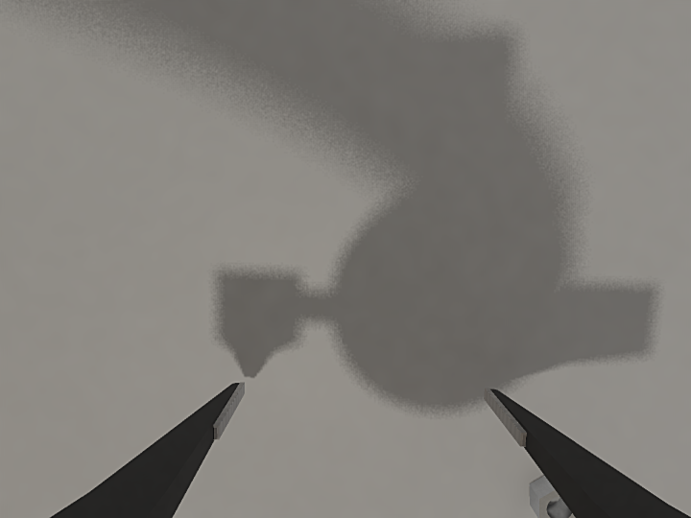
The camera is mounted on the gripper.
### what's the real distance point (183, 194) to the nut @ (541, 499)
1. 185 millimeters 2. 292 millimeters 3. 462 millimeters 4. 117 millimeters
1

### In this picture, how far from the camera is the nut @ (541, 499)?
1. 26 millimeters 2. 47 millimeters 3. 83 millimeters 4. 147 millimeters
4

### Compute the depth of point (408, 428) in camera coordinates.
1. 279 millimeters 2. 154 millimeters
2

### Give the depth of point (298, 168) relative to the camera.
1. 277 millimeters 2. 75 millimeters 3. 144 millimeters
3

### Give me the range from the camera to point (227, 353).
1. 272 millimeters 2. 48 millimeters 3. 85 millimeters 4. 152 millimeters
4

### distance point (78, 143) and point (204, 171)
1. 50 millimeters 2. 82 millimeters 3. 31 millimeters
1

